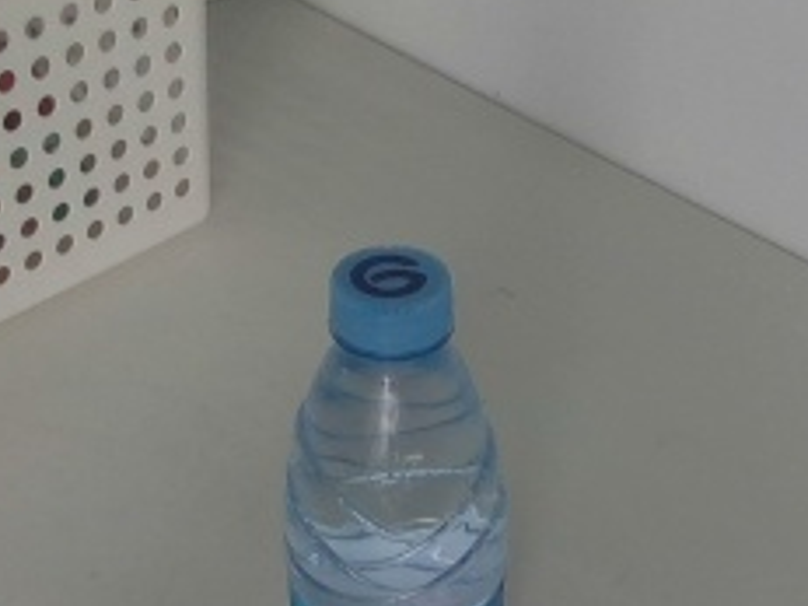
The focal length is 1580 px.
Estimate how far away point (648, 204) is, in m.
0.760
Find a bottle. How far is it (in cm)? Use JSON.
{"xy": [397, 506], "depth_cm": 41.8}
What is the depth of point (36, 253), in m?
0.639
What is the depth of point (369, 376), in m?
0.403
